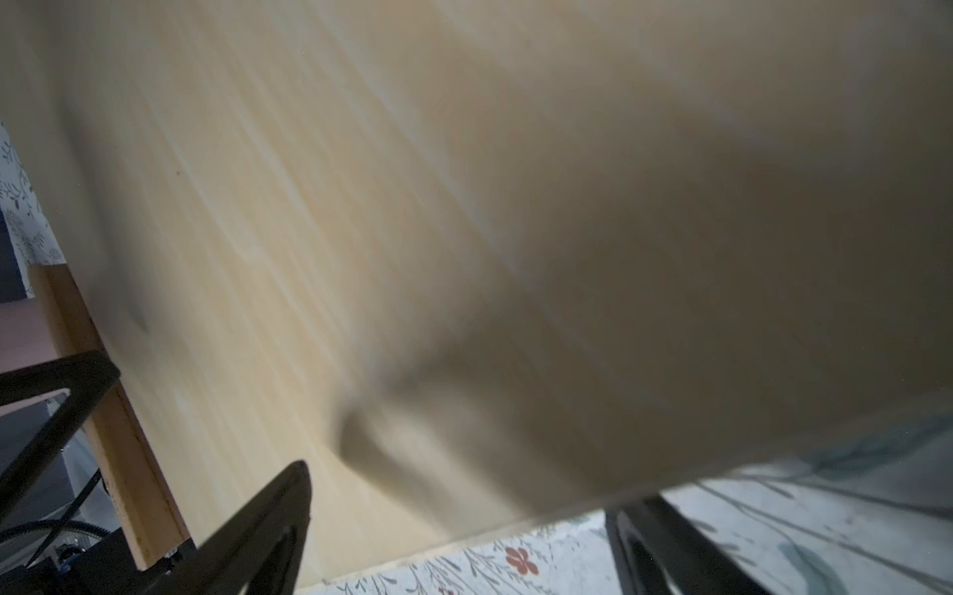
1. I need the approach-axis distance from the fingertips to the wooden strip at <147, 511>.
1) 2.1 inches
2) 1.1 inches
1
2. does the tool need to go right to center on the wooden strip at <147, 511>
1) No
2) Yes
1
